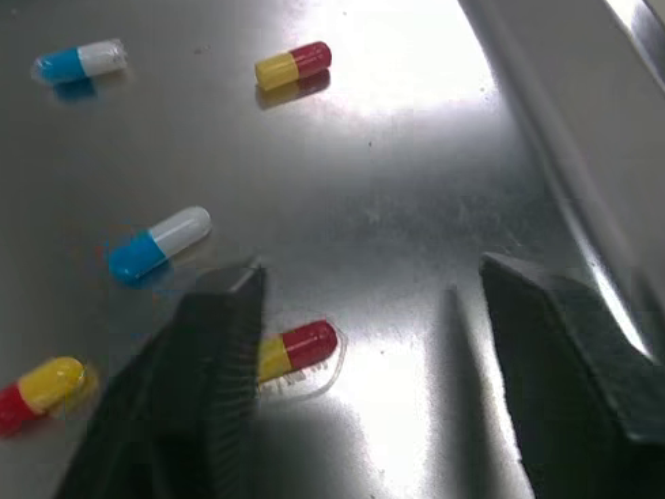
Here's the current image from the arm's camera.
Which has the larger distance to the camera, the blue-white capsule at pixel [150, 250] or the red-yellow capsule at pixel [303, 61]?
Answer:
red-yellow capsule
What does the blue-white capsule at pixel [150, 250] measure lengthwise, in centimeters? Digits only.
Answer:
2.3
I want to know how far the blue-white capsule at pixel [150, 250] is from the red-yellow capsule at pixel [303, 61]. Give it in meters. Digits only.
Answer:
0.060
